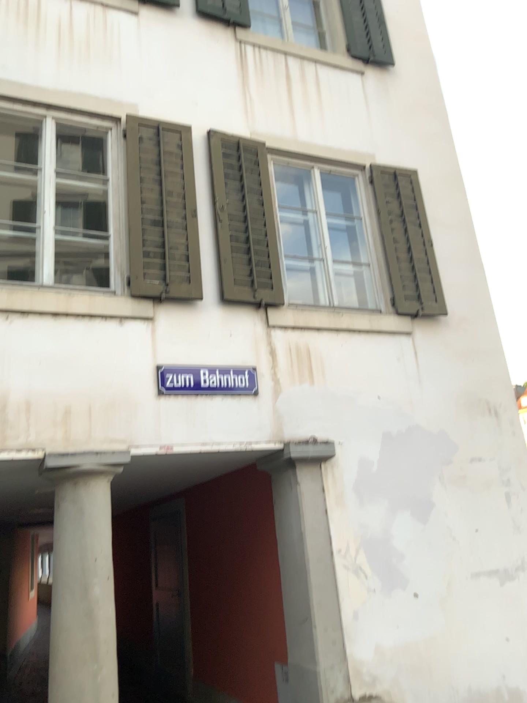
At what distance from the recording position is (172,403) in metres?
4.02

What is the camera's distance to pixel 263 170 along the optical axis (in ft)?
16.4

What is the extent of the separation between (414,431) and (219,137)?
294 centimetres

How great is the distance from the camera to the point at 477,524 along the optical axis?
4754 millimetres

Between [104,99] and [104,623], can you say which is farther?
[104,99]

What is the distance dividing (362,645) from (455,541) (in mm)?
1148

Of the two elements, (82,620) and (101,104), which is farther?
(101,104)

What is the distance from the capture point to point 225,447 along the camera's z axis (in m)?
4.10

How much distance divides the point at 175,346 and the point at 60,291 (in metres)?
0.86

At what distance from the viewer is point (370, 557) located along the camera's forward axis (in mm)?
4266

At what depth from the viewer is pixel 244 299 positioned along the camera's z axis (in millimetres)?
4492

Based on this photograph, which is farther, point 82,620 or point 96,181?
point 96,181

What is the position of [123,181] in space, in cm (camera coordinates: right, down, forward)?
(-106, -127, 441)

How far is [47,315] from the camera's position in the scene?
3.85 meters

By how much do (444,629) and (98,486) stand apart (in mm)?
2724

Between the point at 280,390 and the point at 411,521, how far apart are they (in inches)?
56.8

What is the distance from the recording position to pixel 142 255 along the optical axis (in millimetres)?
4238

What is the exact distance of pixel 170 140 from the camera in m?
4.68

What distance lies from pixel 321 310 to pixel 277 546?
1.91m

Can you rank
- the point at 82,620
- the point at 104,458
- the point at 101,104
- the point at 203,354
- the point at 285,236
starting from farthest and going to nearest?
1. the point at 285,236
2. the point at 101,104
3. the point at 203,354
4. the point at 104,458
5. the point at 82,620

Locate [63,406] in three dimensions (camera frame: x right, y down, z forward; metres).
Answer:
(-1.27, 0.36, 3.70)

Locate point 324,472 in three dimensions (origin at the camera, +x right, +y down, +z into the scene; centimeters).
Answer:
(43, 90, 428)

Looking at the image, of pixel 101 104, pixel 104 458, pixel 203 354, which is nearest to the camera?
pixel 104 458
